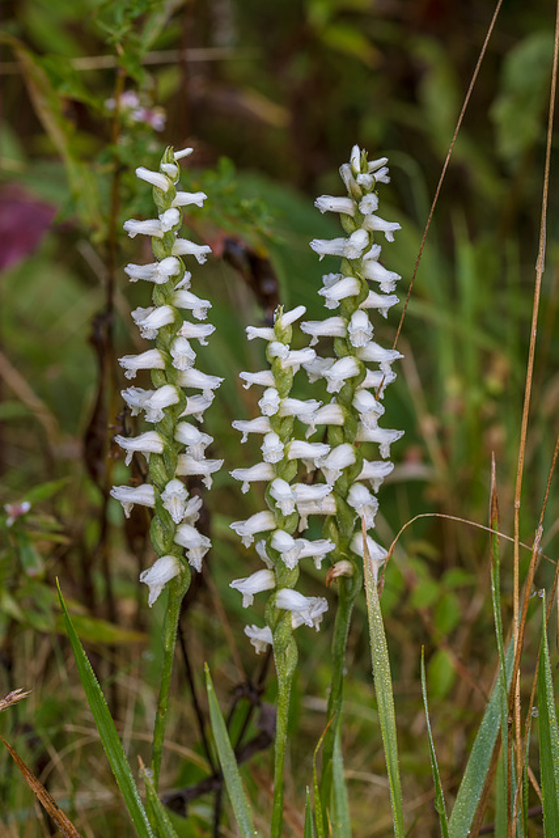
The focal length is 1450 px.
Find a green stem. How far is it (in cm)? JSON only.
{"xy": [337, 678], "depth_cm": 37.5}
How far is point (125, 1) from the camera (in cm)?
45.6
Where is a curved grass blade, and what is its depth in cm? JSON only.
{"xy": [479, 760], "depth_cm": 37.4}
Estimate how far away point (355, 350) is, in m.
0.358
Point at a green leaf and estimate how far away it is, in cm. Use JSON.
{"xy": [229, 765], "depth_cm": 36.7}
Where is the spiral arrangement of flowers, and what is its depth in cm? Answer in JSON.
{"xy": [170, 384], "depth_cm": 35.3}
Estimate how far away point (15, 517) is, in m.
0.458
